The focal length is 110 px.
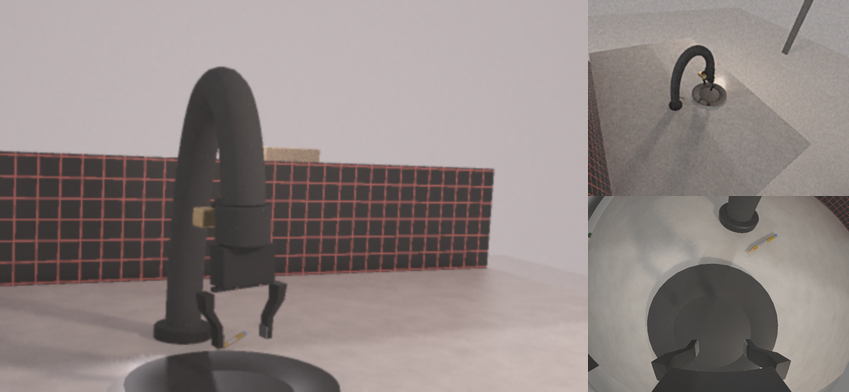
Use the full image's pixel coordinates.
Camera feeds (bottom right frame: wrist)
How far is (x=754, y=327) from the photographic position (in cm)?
19.1

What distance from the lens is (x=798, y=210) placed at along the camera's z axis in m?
0.211

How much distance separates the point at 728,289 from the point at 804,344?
260 millimetres

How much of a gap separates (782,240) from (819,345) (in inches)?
13.22

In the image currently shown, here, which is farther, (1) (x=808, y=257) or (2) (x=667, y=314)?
(1) (x=808, y=257)

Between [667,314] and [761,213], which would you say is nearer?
[667,314]

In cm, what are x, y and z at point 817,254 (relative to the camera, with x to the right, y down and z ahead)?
(29.4, -11.6, 20.8)

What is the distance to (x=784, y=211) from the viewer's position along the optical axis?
8.17 inches

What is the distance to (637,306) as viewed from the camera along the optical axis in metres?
0.191

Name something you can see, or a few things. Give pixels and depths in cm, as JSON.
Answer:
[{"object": "pencil", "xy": [763, 243], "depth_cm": 19.4}, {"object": "plate", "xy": [712, 317], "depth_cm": 19.1}]

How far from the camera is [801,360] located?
199 millimetres

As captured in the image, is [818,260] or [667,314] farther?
[818,260]

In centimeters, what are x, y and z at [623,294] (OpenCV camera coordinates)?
(-23.3, 0.2, 19.0)

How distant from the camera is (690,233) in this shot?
198 millimetres

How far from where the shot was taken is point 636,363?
0.186 m

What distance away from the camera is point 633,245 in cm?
19.3

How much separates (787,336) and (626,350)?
1.348 ft

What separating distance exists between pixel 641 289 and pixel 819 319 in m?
0.462
